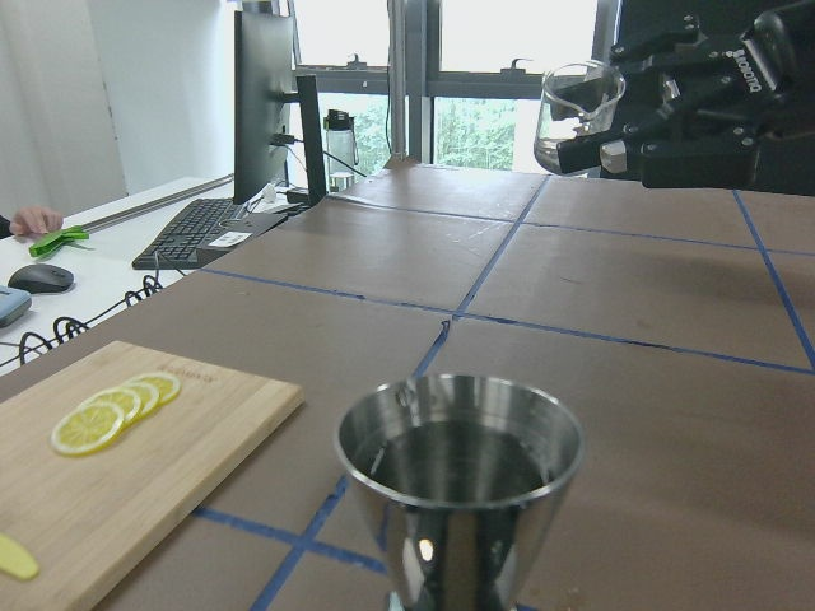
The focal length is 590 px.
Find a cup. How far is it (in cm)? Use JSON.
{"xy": [581, 94], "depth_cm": 36.5}
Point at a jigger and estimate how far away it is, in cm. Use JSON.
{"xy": [442, 527], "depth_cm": 17.2}
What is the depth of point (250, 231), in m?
1.142
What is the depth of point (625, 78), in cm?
36.6
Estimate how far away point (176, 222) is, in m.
1.347
